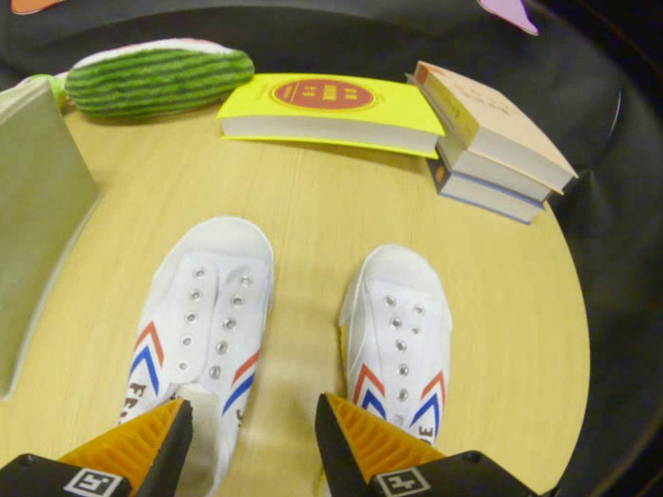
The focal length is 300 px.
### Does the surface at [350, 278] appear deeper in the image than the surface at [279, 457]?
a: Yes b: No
a

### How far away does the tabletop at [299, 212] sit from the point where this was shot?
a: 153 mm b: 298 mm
b

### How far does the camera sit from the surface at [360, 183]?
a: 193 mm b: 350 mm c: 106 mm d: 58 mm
b

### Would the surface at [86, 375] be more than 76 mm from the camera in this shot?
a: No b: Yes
b

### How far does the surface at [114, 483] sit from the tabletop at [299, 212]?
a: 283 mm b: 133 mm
a

